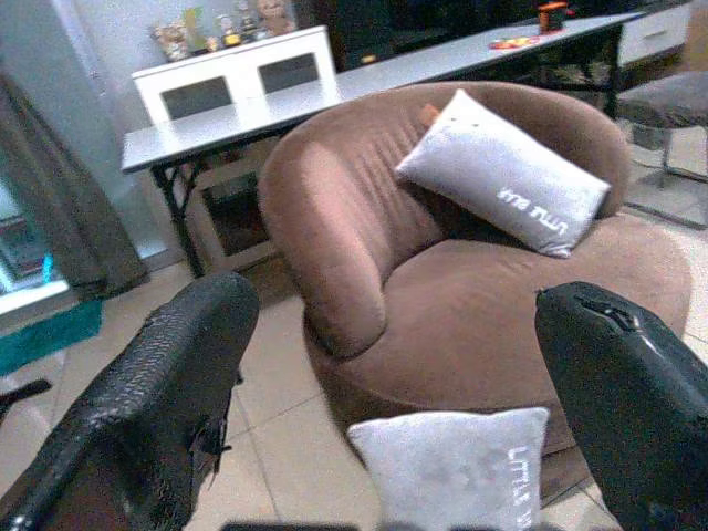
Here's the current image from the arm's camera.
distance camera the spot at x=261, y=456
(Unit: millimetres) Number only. 1147
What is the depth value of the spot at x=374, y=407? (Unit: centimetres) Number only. 80.9
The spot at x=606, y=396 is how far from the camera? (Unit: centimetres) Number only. 7.6
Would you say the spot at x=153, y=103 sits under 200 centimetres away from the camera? Yes
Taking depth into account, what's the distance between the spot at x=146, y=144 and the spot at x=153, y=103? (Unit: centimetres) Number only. 42.8
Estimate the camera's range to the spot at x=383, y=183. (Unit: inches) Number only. 40.6
